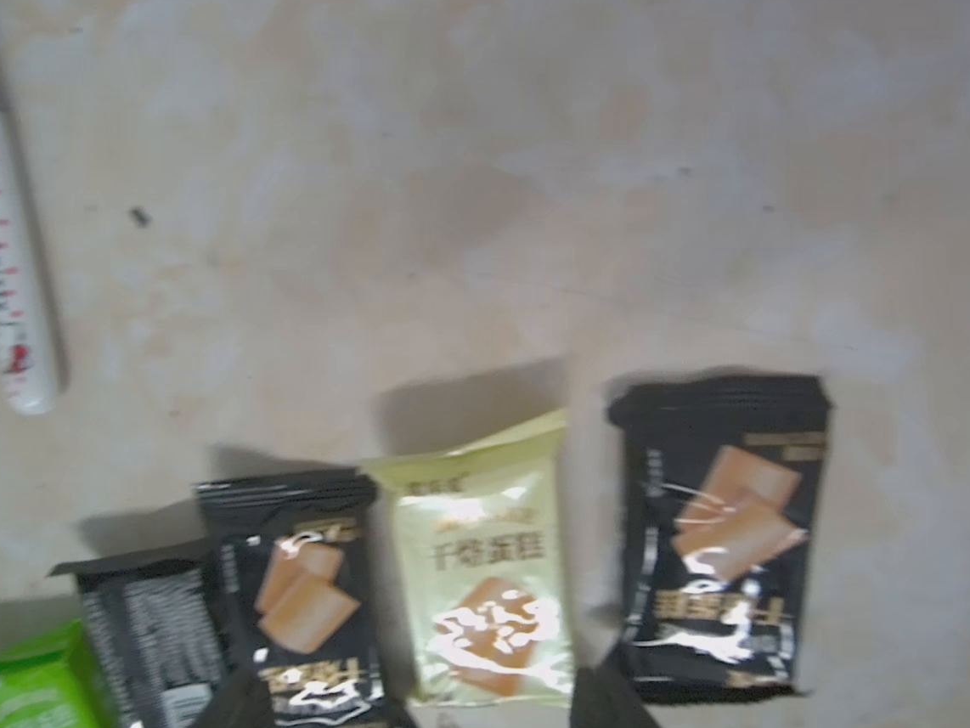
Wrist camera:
Prompt: Judged from the camera's view, is the sentence 'the green packet seen at 31,692 is not on the gripper's left' false or true?
Options: false | true
Response: false

Prompt: From the viewpoint of someone standing in front of the camera but facing away from the lens, on which side, right or left, does the green packet seen at 31,692 sit relative to the black packet seen at 722,437?
Options: left | right
Response: left

Prompt: Pulling the black packet seen at 722,437 to centre it in the picture: is the trailing edge its left or right side?
Options: left | right
Response: right

